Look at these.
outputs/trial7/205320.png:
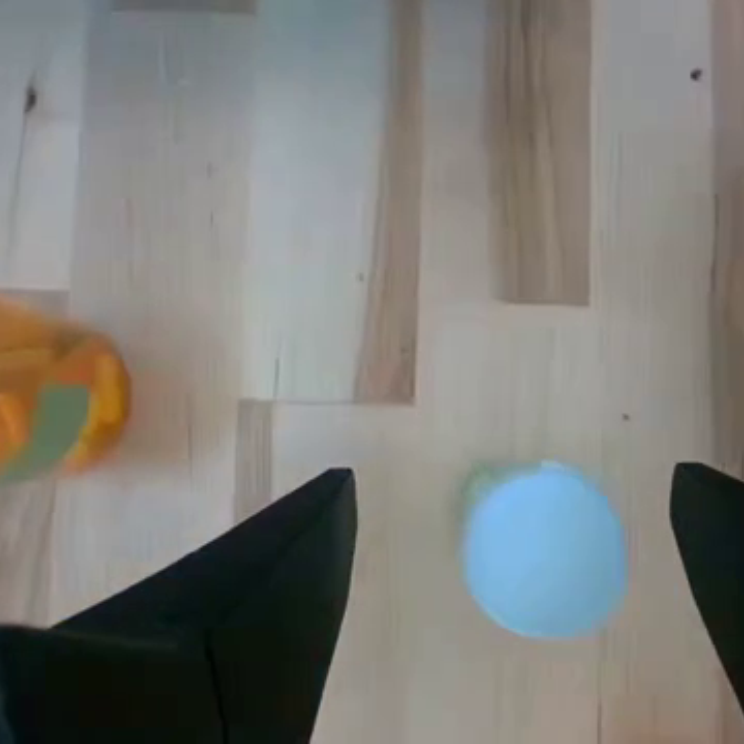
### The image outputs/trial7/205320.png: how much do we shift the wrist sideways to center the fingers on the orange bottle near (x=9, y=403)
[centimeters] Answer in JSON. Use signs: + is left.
{"left_cm": 8.5}

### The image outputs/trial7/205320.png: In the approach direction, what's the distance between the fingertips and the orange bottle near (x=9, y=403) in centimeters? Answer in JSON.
{"result_cm": 0.8}

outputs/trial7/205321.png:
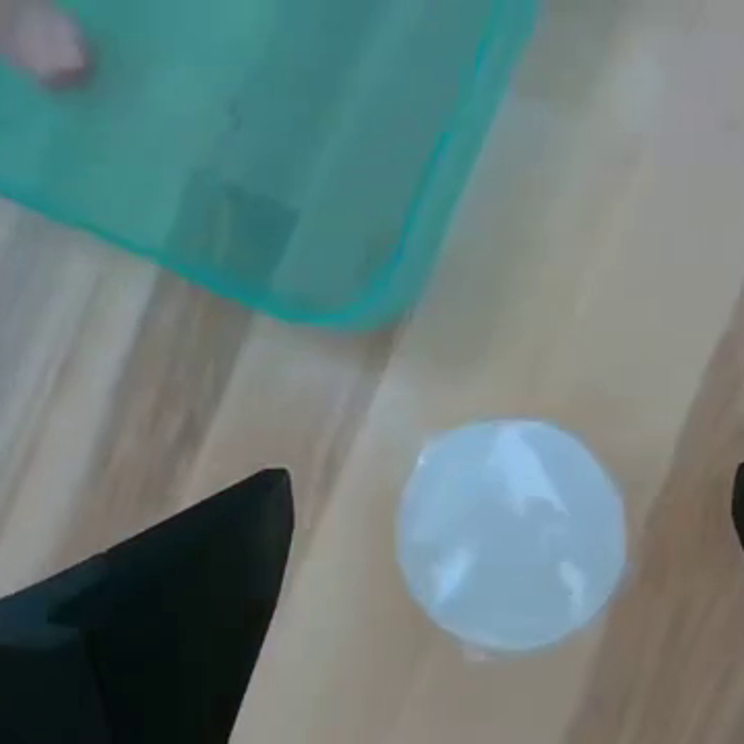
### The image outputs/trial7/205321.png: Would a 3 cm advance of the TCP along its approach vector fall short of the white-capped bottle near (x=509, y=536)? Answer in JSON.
{"result": false}

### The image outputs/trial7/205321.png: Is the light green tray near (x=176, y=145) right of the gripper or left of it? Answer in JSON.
{"result": "left"}

